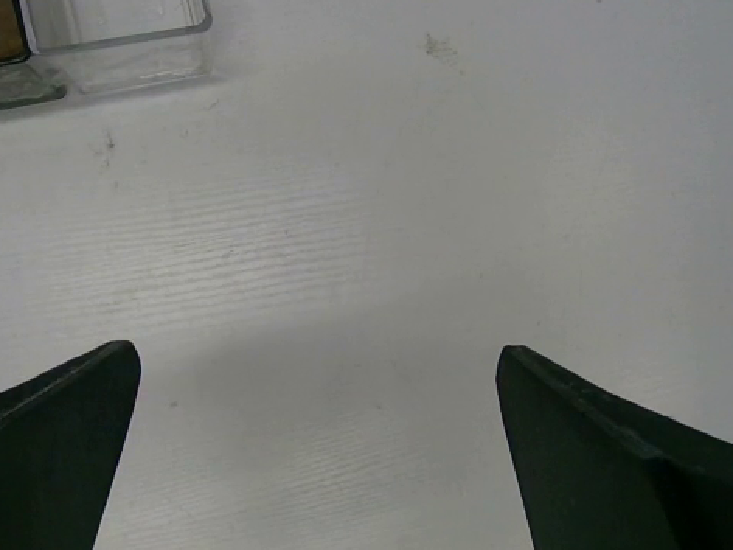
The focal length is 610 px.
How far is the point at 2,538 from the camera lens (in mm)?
88

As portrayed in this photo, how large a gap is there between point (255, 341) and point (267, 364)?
15 millimetres

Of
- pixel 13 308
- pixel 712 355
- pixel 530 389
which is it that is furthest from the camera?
pixel 712 355

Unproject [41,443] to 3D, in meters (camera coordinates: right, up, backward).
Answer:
(-0.055, -0.029, -0.100)

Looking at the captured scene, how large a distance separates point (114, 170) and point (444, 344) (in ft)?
0.685

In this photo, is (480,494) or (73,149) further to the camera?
(480,494)

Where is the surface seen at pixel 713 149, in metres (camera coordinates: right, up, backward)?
(0.216, 0.078, -0.386)

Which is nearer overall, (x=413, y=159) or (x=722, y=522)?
(x=722, y=522)

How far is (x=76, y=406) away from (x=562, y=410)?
3.56 inches

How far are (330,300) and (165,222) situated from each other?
100 millimetres

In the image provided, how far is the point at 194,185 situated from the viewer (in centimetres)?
33.3

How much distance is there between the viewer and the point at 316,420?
1.108 ft

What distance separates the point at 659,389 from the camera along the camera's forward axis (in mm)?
373

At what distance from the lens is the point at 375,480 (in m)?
0.341

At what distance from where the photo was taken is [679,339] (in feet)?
1.234

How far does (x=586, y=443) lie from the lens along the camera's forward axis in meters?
0.098

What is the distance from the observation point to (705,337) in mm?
379

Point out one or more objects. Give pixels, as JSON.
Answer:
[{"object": "tray", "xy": [204, 16]}]
